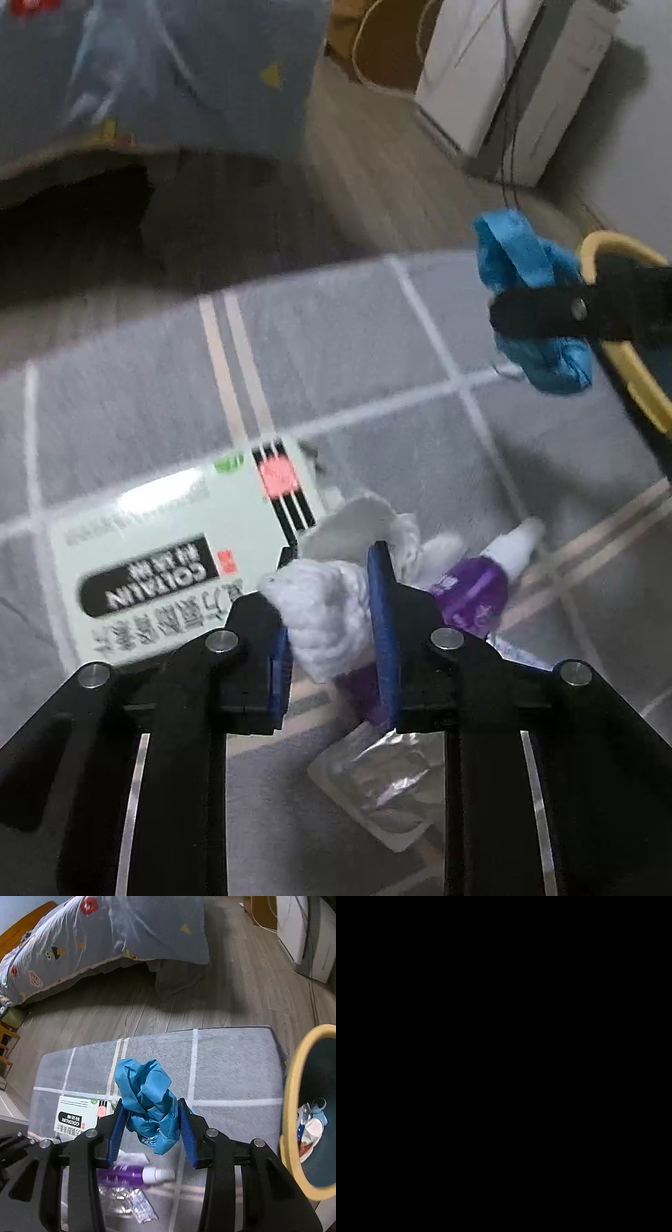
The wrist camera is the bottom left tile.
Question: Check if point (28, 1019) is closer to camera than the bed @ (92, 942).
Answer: No

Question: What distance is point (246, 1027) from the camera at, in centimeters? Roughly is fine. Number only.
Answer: 22

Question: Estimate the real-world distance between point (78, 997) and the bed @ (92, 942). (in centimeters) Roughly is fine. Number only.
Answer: 49

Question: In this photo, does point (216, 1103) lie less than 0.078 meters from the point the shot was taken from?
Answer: No

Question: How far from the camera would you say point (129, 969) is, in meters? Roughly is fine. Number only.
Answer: 0.75

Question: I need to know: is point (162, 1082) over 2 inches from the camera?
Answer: Yes

